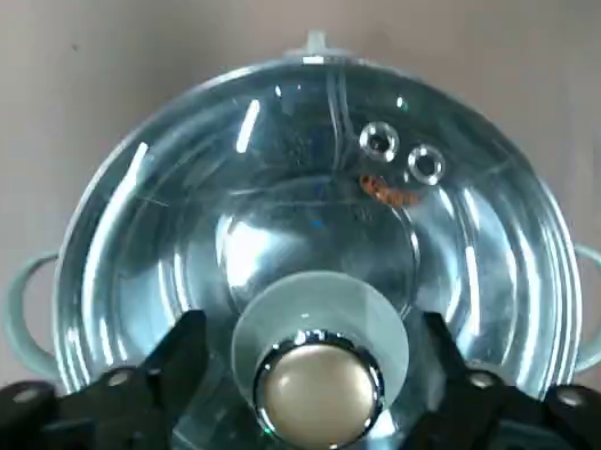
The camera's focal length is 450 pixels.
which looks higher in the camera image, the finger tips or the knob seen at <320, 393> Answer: the finger tips
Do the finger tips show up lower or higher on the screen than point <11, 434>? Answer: higher
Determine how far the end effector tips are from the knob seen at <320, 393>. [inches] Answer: roughly 0.9in
